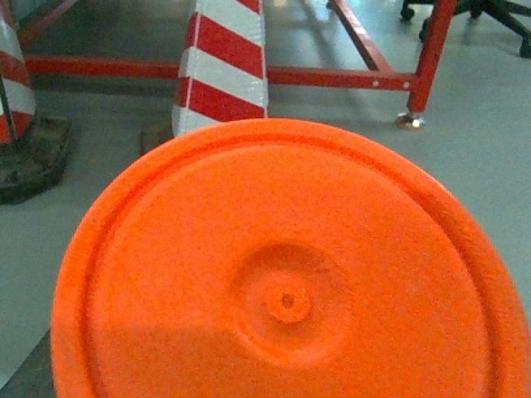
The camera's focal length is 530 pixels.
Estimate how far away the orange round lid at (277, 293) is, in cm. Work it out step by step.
True size: about 5.6 cm
Endpoints: (56, 293), (517, 293)
Size in pixels = 517 - 56 = 461 px
Distance = focal length * true size / size in pixels = 530 * 5.6 / 461 = 6.4 cm
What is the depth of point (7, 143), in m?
1.12
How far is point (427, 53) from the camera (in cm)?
135.2
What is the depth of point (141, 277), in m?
0.07
